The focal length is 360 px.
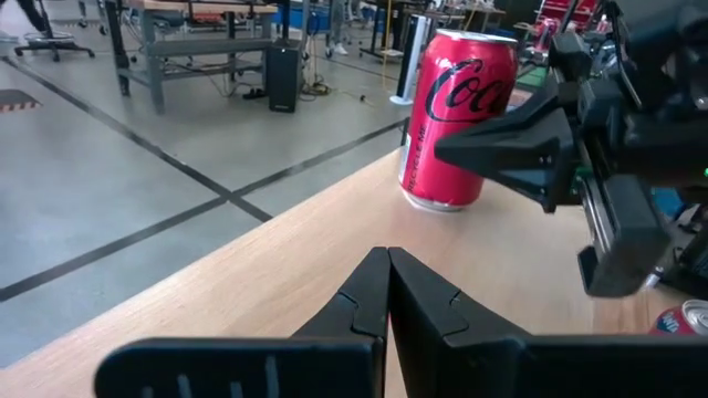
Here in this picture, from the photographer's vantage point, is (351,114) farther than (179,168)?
Yes

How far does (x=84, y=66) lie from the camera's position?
367.9 centimetres

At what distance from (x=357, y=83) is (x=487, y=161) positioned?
14.880ft

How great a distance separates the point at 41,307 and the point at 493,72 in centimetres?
170.2

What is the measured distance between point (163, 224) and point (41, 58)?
3497mm

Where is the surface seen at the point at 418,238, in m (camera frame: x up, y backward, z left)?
(-0.025, -0.249, -0.043)

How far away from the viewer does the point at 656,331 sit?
26.3 centimetres

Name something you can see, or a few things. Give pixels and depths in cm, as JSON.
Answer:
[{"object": "soda can", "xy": [454, 117], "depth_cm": 23.4}]

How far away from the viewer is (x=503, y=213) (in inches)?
11.53

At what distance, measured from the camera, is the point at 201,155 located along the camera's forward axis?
244.4 cm

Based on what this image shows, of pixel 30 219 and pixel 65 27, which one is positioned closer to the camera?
pixel 30 219

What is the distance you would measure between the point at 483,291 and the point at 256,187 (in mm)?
2098

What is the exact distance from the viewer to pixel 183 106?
315.5 cm

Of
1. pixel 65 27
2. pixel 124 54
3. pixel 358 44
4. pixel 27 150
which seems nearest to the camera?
pixel 27 150

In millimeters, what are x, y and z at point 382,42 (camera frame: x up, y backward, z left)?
(2375, -5294, -381)

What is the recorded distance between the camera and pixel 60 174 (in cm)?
203.8

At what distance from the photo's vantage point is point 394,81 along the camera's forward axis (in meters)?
4.78

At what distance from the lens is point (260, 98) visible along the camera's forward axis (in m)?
3.59
